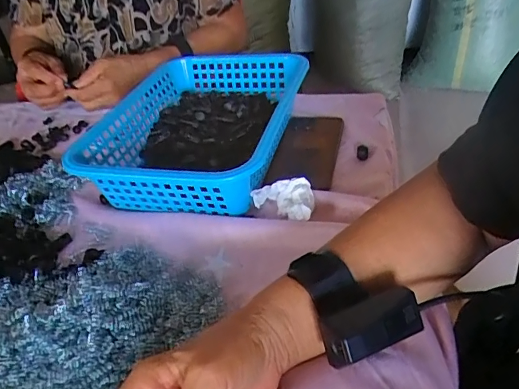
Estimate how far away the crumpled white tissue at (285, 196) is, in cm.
45.0
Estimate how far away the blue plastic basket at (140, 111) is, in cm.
54.6
